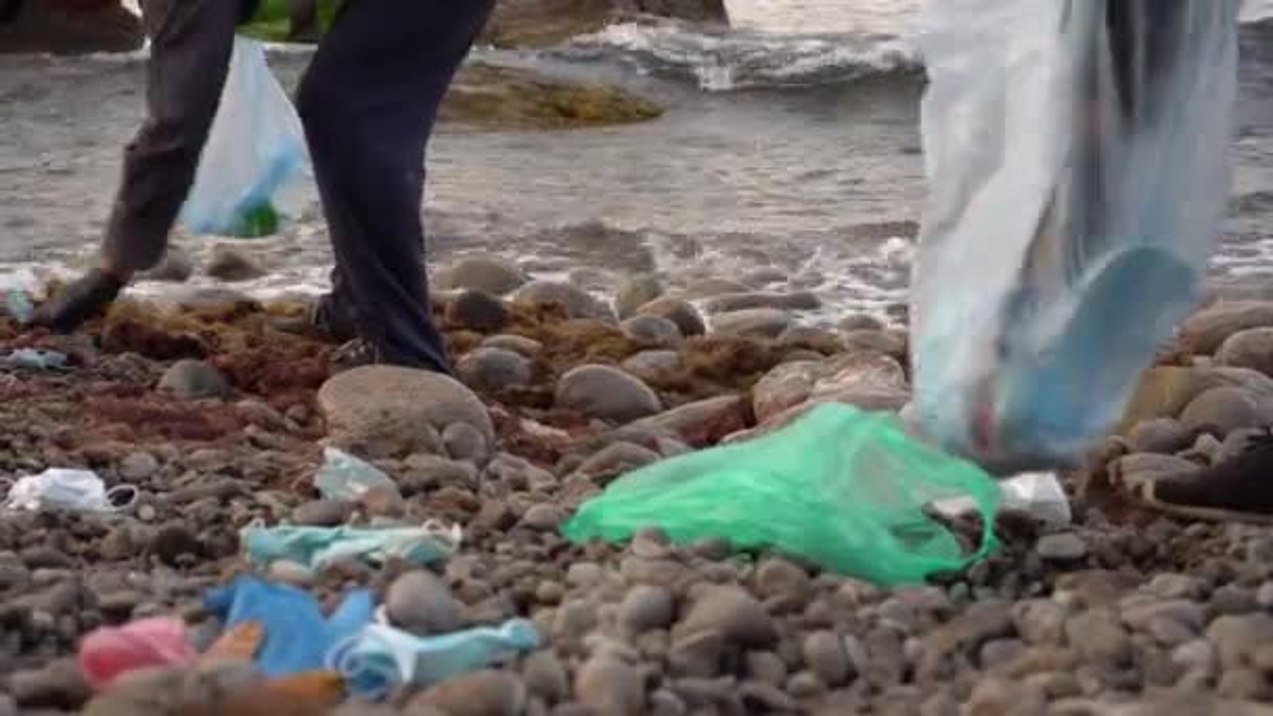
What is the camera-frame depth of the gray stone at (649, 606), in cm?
284.2
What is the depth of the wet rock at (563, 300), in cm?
758.2
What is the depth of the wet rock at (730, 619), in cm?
279.2
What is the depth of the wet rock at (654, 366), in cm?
629.7
